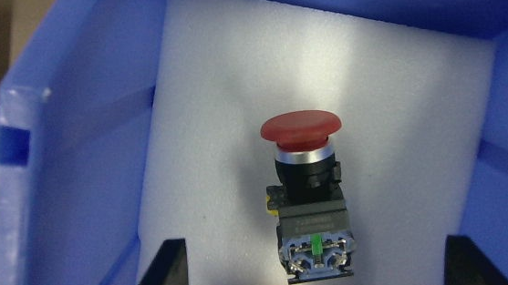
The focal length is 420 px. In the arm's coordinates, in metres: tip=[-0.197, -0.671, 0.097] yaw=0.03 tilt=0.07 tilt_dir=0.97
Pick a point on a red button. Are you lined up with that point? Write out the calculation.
Red button: pixel (297, 131)
Going straight down, the gripper lands at: (304, 212)
Gap right in the image ≈ -0.003 m
Gap up in the image ≈ 0.040 m
Image right, in the arm's axes = (cos(yaw), sin(yaw)) = (cos(0.03), sin(0.03)) = (1.000, 0.030)
Image up, in the arm's axes = (-sin(yaw), cos(yaw)) = (-0.030, 1.000)
Move = gap right × image right + gap up × image up = -0.003 × (1.000, 0.030) + 0.040 × (-0.030, 1.000) = (-0.004, 0.040) m
Target = tip + move = (-0.197, -0.671) + (-0.004, 0.040) = (-0.201, -0.631) m
Distance to move = √((-0.004)² + 0.040²) = 0.040 m
Lined up (within 0.02 m)? 0.040 ≥ 0.02, so no
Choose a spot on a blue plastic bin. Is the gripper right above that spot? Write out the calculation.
Blue plastic bin: pixel (75, 103)
Going straight down, the gripper lands at: (304, 212)
Gap right in the image ≈ -0.075 m
Gap up in the image ≈ 0.058 m
Image right, in the arm's axes = (cos(yaw), sin(yaw)) = (cos(0.03), sin(0.03)) = (1.000, 0.030)
Image up, in the arm's axes = (-sin(yaw), cos(yaw)) = (-0.030, 1.000)
Move = gap right × image right + gap up × image up = -0.075 × (1.000, 0.030) + 0.058 × (-0.030, 1.000) = (-0.077, 0.056) m
Target = tip + move = (-0.197, -0.671) + (-0.077, 0.056) = (-0.274, -0.615) m
Distance to move = √((-0.077)² + 0.056²) = 0.095 m
Lined up (within 0.02 m)? 0.095 ≥ 0.02, so no
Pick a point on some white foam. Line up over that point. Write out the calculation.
White foam: pixel (245, 60)
Going straight down, the gripper lands at: (304, 212)
Gap right in the image ≈ -0.027 m
Gap up in the image ≈ 0.073 m
Image right, in the arm's axes = (cos(yaw), sin(yaw)) = (cos(0.03), sin(0.03)) = (1.000, 0.030)
Image up, in the arm's axes = (-sin(yaw), cos(yaw)) = (-0.030, 1.000)
Move = gap right × image right + gap up × image up = -0.027 × (1.000, 0.030) + 0.073 × (-0.030, 1.000) = (-0.029, 0.072) m
Target = tip + move = (-0.197, -0.671) + (-0.029, 0.072) = (-0.226, -0.599) m
Distance to move = √((-0.029)² + 0.072²) = 0.078 m
Already lined up (within 0.02 m)? 0.078 ≥ 0.02, so no
